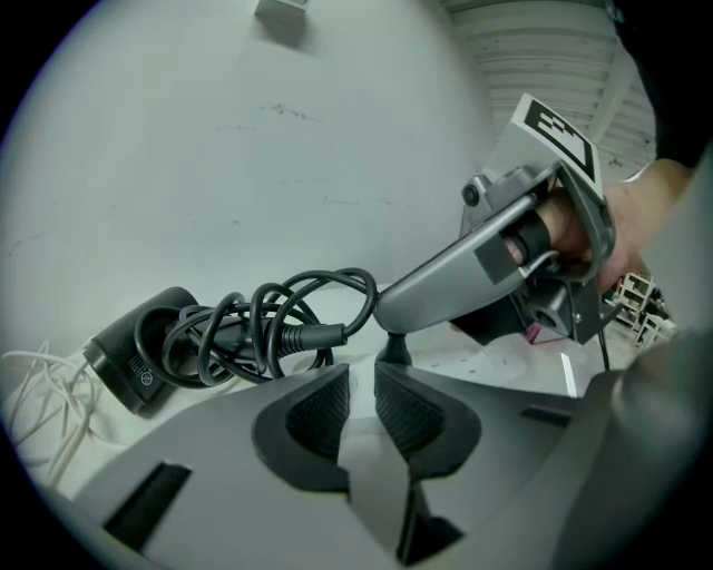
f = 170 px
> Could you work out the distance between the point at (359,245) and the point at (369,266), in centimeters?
6.8 cm.
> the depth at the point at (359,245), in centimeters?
38.8 cm.
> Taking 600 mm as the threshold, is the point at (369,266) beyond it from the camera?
No.
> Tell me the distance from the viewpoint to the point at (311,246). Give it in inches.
12.1 in.
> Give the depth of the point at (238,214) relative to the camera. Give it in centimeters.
20.7 cm.
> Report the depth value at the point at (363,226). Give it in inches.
14.9 in.
